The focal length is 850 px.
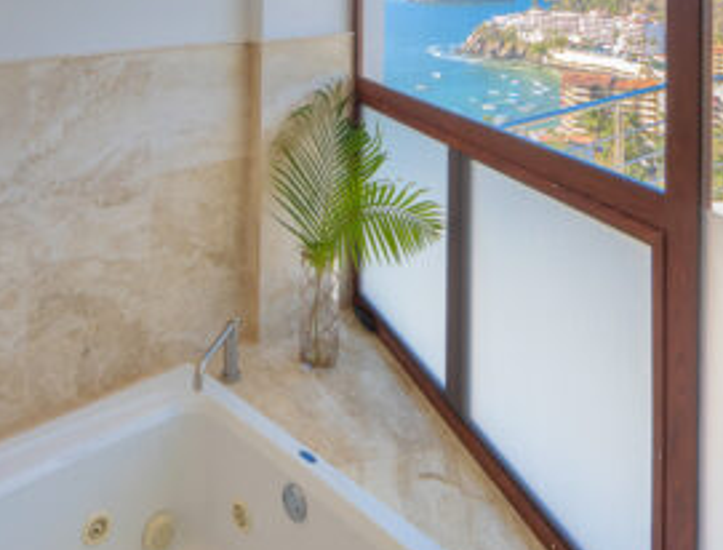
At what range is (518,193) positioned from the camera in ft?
7.67

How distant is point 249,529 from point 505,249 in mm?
1075

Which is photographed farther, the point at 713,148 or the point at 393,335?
the point at 393,335

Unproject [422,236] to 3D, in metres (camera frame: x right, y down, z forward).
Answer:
(0.19, -0.12, 2.79)

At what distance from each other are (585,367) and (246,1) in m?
1.67

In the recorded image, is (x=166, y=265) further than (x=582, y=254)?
Yes

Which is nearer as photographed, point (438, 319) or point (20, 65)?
point (20, 65)

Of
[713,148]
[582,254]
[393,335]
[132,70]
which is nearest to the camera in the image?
[713,148]

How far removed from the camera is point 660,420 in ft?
5.85

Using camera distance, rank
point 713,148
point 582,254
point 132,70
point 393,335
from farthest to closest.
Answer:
point 393,335 > point 132,70 > point 582,254 > point 713,148

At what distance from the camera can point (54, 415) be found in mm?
2582

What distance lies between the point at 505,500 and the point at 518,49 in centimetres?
121

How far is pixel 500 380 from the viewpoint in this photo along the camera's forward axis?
8.21ft

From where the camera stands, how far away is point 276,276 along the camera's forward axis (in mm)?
3125

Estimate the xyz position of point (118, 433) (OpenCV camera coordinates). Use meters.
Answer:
(-0.71, 0.46, 2.40)

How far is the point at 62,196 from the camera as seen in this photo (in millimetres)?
2486

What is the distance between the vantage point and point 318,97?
3086 mm

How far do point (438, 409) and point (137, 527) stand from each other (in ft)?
3.38

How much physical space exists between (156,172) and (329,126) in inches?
27.3

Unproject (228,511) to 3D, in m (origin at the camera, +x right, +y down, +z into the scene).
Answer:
(-0.40, 0.70, 2.48)

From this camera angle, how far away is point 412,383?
299cm

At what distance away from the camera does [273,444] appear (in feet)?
7.75

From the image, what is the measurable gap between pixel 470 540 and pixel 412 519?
158mm
